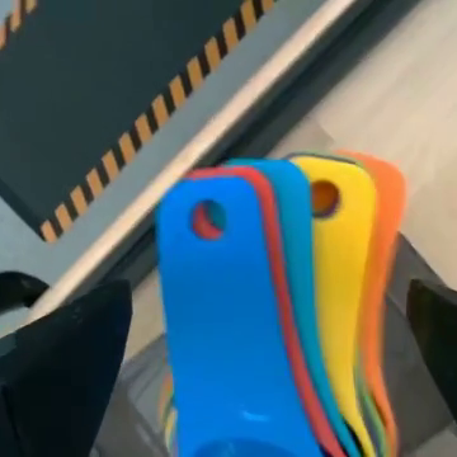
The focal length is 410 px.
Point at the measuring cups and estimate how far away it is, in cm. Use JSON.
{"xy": [272, 305], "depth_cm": 11.0}
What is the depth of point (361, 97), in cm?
19.0
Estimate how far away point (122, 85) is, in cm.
104.2
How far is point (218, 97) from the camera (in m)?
1.022
